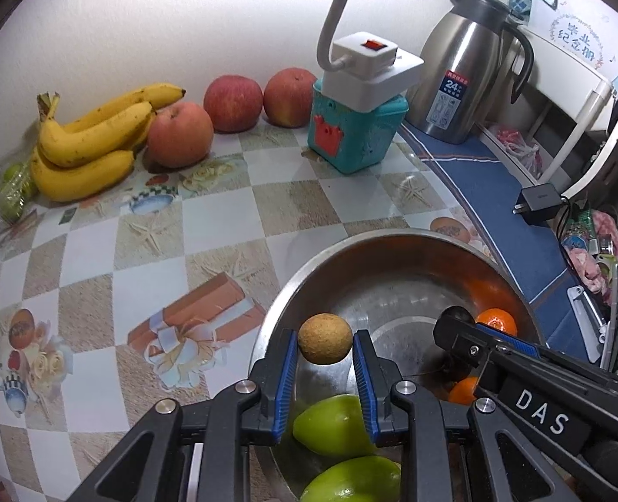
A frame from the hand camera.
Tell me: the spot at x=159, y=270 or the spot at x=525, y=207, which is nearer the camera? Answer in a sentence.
Of the spot at x=159, y=270 and the spot at x=525, y=207, the camera is closer to the spot at x=159, y=270.
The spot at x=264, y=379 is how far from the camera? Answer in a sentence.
The distance between the lens and the spot at x=264, y=379 is 0.083 metres.
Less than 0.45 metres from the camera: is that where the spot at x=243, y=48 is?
Yes
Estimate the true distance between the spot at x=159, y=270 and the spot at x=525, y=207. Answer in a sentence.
The spot at x=159, y=270 and the spot at x=525, y=207 sit about 0.432 metres from each other.
